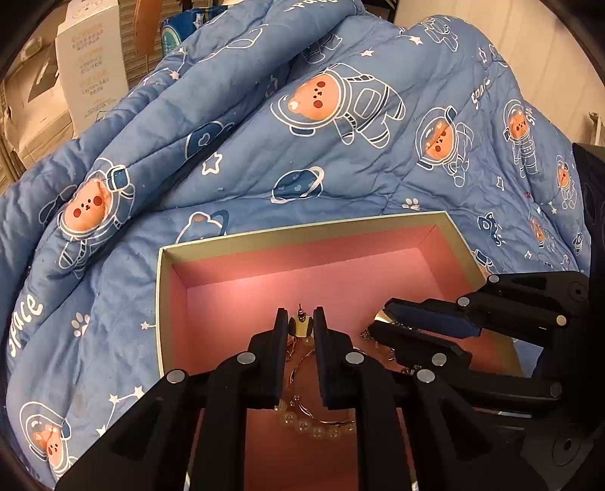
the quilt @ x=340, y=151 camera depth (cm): 18.6
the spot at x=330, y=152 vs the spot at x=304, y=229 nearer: spot at x=304, y=229
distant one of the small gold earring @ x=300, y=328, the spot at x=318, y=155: spot at x=318, y=155
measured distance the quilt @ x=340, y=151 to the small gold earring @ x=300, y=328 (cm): 14.8
